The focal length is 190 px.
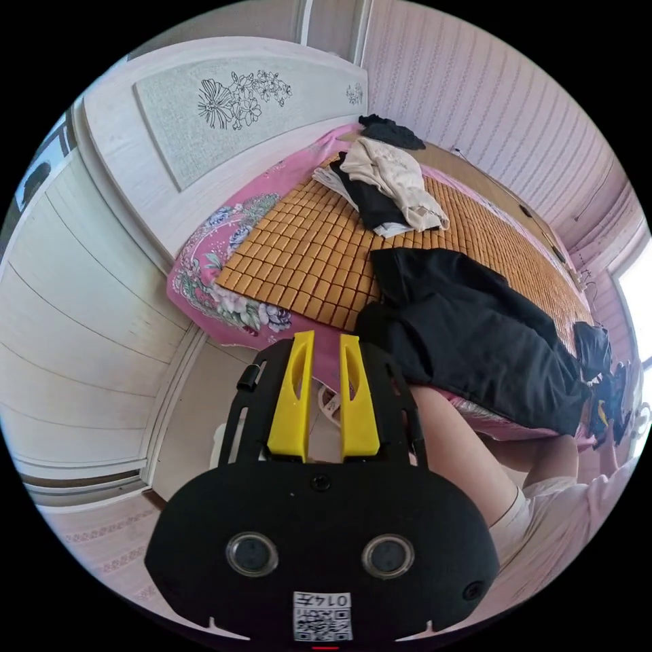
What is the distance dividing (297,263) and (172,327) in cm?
68.4

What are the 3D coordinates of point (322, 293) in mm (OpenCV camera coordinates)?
(-10, -73, 347)

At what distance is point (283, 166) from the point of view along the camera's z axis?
530 mm

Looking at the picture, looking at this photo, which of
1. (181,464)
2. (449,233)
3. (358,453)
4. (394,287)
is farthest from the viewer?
(181,464)

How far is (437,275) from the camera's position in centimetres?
33.2

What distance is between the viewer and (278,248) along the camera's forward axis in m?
0.376

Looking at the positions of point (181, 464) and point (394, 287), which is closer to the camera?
point (394, 287)

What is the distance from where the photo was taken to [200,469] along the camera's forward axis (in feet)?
2.120

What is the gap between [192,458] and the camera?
0.659 metres

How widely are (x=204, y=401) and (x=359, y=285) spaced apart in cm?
86.4

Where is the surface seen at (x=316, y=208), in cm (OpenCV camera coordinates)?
(-3.2, -32.1, 43.5)

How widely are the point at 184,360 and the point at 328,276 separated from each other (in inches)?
32.96

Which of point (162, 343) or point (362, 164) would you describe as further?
point (162, 343)

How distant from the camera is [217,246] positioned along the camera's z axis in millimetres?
379

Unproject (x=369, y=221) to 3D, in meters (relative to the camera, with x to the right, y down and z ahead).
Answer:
(0.097, -0.261, 0.401)

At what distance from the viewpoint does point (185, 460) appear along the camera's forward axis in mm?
648

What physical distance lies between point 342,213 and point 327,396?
655 millimetres

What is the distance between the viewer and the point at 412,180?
425 millimetres

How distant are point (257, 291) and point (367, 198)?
12.98 inches

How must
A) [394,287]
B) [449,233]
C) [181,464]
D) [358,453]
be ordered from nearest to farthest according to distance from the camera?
[358,453] < [394,287] < [449,233] < [181,464]

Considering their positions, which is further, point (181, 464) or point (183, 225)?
point (181, 464)

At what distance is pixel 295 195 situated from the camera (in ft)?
1.495

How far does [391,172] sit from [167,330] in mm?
966
